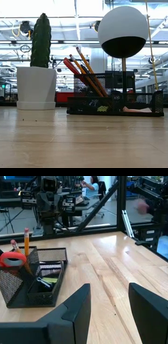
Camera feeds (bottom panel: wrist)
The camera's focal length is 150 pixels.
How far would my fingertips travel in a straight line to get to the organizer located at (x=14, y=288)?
My estimate: 28.9 centimeters.
